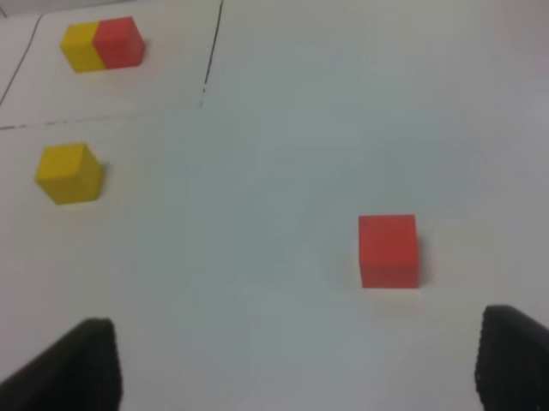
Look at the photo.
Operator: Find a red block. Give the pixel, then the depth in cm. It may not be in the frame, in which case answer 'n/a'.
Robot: <388, 250>, 36.3 cm
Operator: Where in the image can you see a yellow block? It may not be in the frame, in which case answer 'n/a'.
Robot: <69, 174>
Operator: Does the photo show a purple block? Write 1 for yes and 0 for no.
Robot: 0
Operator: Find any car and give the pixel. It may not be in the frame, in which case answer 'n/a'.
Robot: n/a
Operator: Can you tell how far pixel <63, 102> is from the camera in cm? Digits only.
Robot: 58.3
